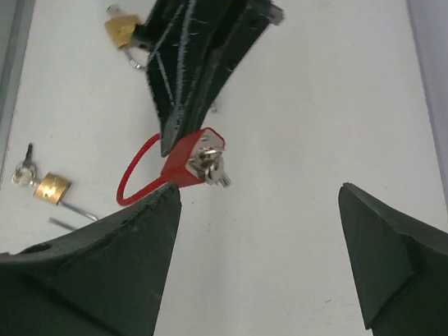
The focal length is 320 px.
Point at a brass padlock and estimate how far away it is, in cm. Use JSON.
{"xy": [53, 187], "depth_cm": 35.7}
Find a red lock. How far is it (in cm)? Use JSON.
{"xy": [181, 172], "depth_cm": 18.1}
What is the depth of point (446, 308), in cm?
6.3
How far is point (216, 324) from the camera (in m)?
0.397
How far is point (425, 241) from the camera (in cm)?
8.1
